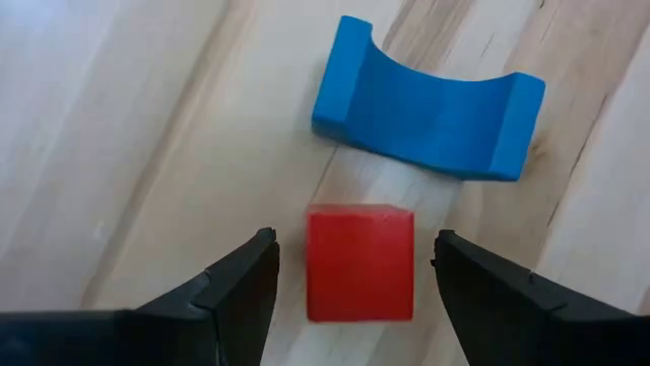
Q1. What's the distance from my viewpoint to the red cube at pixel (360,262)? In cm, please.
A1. Approx. 8.6 centimetres.

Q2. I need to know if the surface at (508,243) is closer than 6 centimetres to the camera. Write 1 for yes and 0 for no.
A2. 0

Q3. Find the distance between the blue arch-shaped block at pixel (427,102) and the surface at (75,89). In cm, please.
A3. Approx. 11.7 centimetres.

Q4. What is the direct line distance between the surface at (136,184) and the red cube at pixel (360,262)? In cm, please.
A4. Approx. 8.2 centimetres.

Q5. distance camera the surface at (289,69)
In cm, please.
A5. Approx. 11.5 centimetres.

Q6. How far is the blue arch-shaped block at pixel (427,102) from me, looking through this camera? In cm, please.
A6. Approx. 10.1 centimetres.

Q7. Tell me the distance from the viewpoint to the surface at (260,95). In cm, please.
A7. Approx. 11.5 centimetres.

